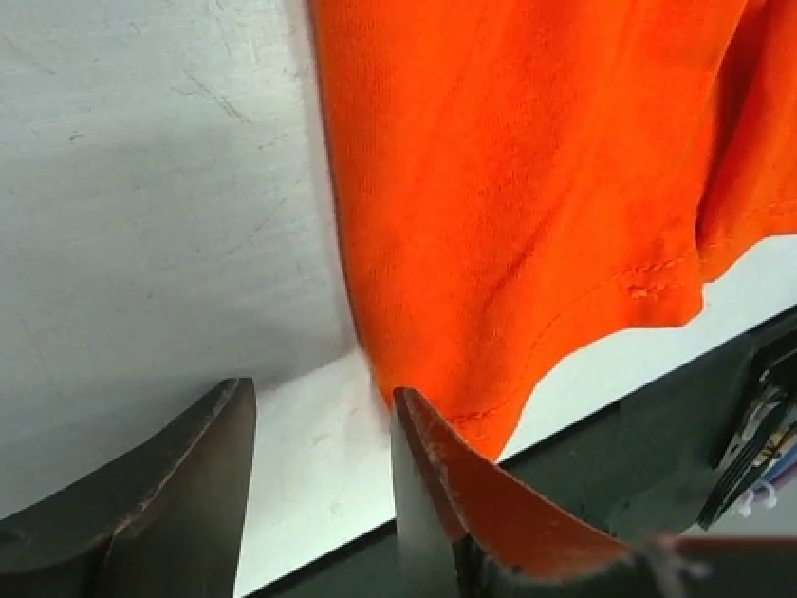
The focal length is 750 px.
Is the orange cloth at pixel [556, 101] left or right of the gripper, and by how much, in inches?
right 1.9 inches
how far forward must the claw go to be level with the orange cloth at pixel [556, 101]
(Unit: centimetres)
4.7 centimetres
